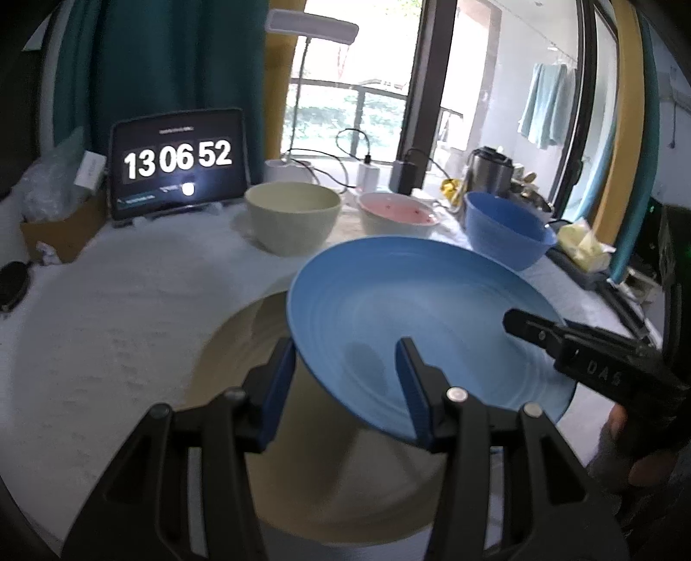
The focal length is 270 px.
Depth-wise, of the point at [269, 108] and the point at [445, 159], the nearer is the point at [269, 108].
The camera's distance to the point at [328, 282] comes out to 6.9in.
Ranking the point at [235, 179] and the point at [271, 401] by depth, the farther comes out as the point at [235, 179].
